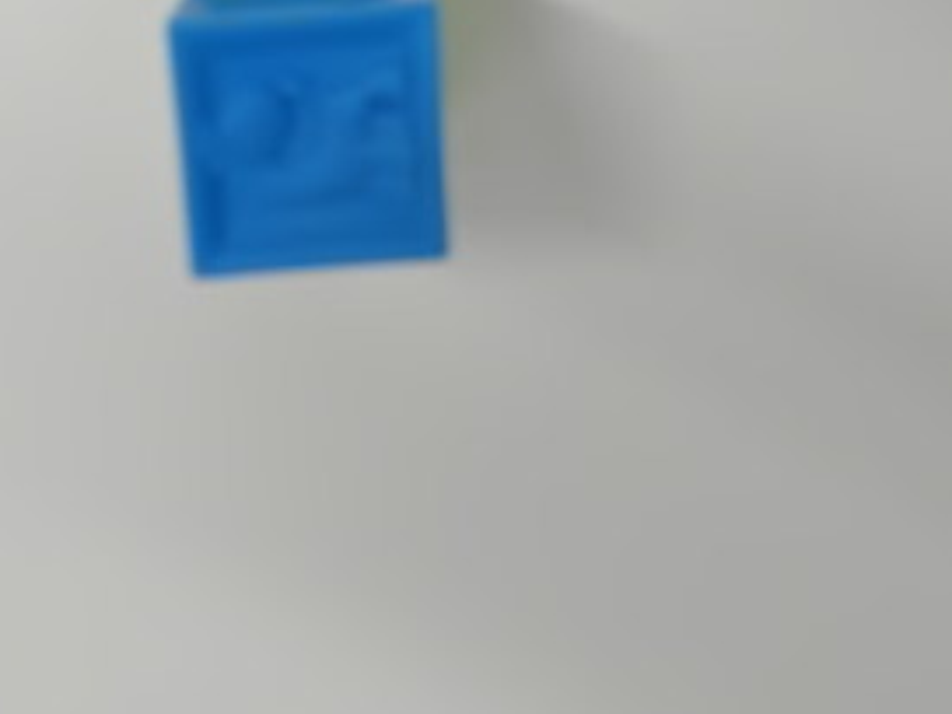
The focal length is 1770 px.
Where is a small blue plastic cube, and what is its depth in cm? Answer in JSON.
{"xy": [309, 92], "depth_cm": 35.9}
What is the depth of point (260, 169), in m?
0.362
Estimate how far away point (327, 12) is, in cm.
35.5
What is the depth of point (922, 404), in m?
0.484
